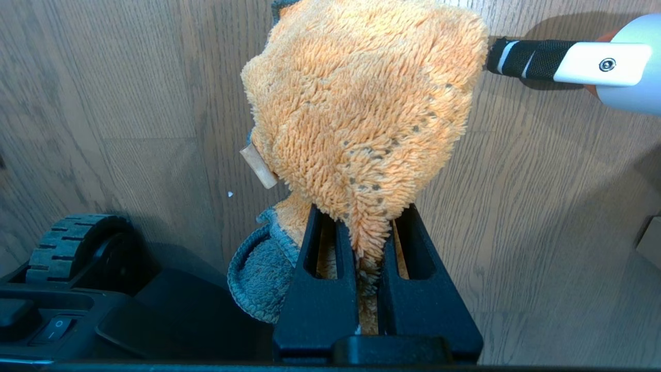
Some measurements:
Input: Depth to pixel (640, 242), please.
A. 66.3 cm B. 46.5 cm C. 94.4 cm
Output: B
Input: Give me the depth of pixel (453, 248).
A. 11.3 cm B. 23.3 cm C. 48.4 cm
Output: C
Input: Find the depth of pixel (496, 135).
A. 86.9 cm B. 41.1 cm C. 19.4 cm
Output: B
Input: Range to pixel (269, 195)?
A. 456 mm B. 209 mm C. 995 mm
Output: A
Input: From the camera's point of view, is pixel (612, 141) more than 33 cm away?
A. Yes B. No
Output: A
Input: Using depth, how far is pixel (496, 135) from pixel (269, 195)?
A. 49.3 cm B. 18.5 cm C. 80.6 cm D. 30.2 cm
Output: D
